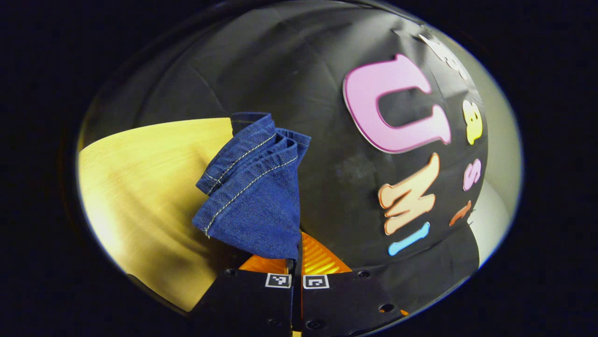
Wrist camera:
### Seen from the camera, which is farther off, the spot at pixel (x=205, y=71) or the spot at pixel (x=276, y=276)? Answer in a sentence.
As for the spot at pixel (x=205, y=71) and the spot at pixel (x=276, y=276), the farther away is the spot at pixel (x=205, y=71).

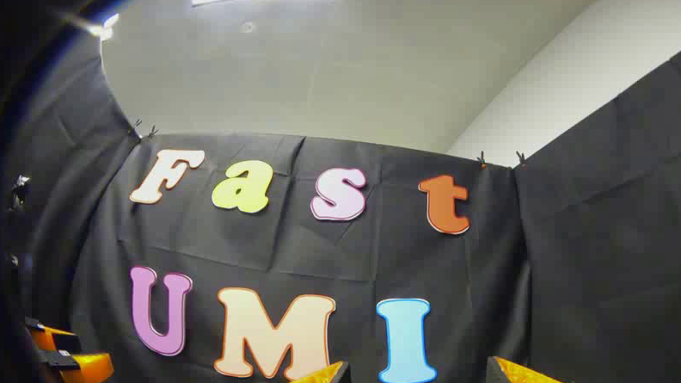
### Seen from the camera, which is farther off, the spot at pixel (x=273, y=75) or the spot at pixel (x=352, y=119)? Answer in a sentence.
As for the spot at pixel (x=273, y=75) and the spot at pixel (x=352, y=119), the farther away is the spot at pixel (x=352, y=119).

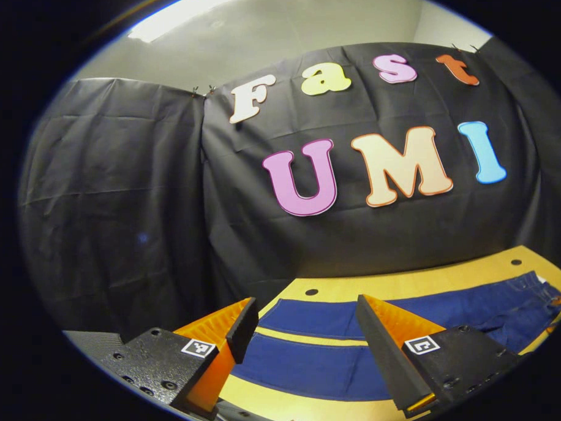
### Seen from the camera, which is farther off, the spot at pixel (x=286, y=217) or the spot at pixel (x=457, y=224)? Answer in a sentence.
As for the spot at pixel (x=286, y=217) and the spot at pixel (x=457, y=224), the farther away is the spot at pixel (x=286, y=217).

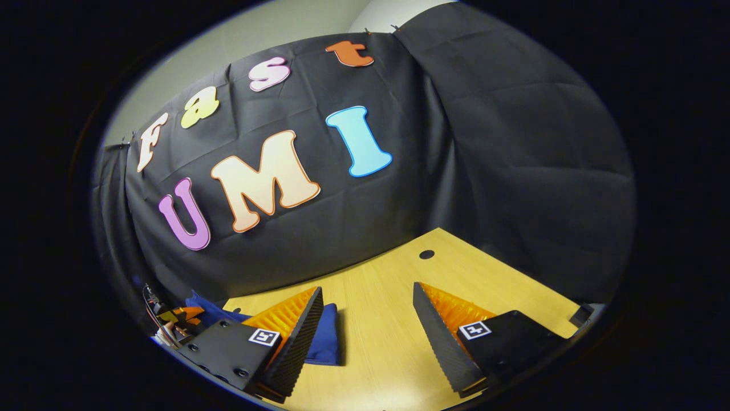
### Seen from the camera, which is farther off, the jeans @ (x=326, y=337) or the spot at pixel (x=242, y=224)? Answer in a sentence.
As for the jeans @ (x=326, y=337) and the spot at pixel (x=242, y=224), the farther away is the spot at pixel (x=242, y=224).

